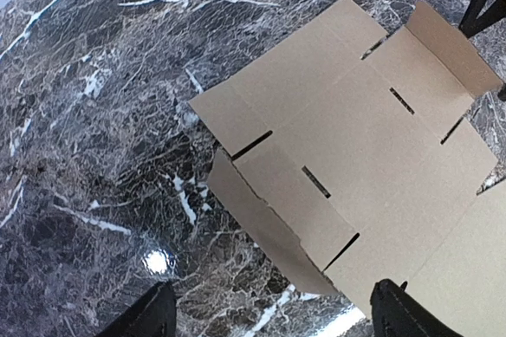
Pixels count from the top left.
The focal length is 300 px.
[INFO] forward gap from the gripper tips along the tool axis to the cardboard at pixel (353,168): 13.6 cm
[INFO] the slit at pixel (266,135) distance to camera: 23.2 cm
[INFO] side shift to align with the cardboard at pixel (353,168): right 6.2 cm
[INFO] the slit at pixel (266,135) left-right offset from the fingertips: left 0.6 cm
